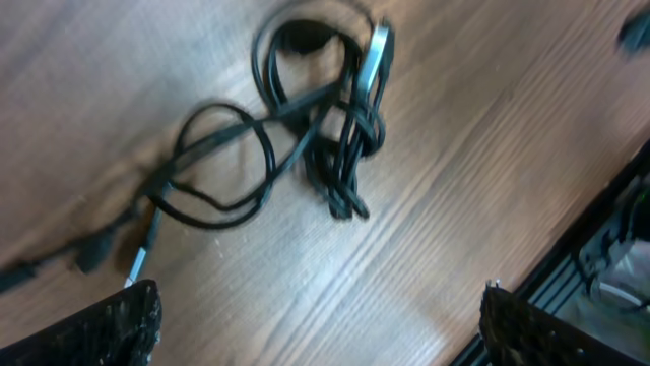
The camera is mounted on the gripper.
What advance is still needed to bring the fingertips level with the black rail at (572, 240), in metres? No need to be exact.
0.24
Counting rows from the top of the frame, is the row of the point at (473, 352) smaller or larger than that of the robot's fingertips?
larger
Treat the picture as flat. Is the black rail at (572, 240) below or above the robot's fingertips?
above
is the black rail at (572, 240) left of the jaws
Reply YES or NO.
NO
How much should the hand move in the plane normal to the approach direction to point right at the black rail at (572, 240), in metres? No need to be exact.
right by 0.29, then down by 0.15
